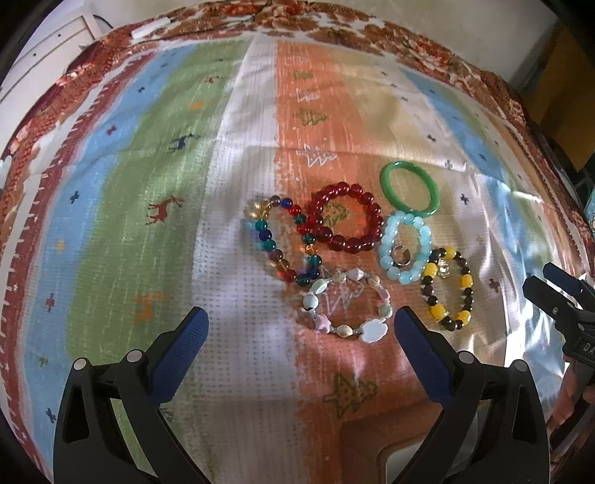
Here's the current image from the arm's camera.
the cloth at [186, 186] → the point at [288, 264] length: 0.112 m
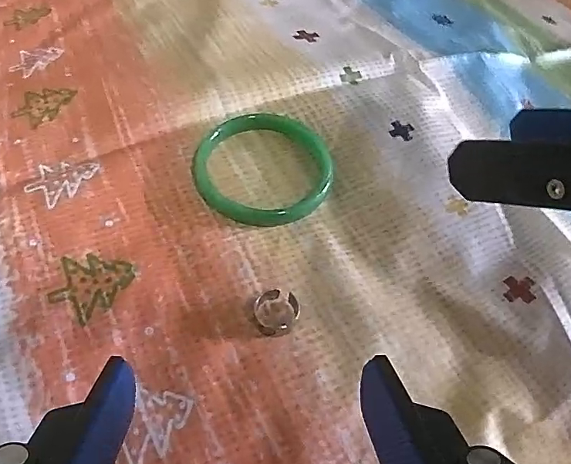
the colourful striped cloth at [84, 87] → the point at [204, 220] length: 0.132 m
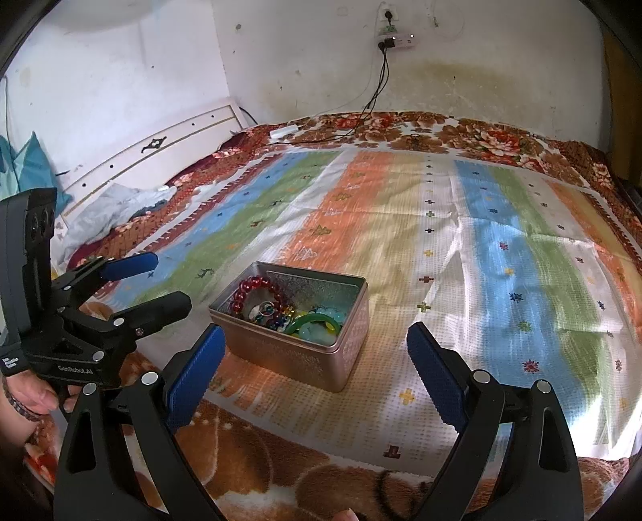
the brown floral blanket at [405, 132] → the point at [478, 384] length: 1.012 m
